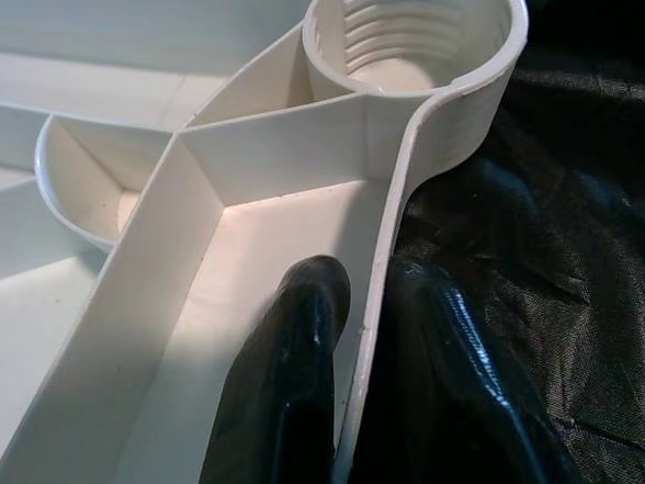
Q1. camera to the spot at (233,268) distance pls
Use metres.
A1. 0.135 metres

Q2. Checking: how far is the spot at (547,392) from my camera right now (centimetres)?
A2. 9.4 centimetres

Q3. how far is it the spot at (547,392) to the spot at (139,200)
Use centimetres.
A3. 10.2 centimetres

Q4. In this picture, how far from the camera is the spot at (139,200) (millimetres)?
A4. 109 millimetres

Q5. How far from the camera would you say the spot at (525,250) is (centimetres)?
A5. 11.2 centimetres

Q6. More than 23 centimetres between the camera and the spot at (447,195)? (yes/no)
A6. no

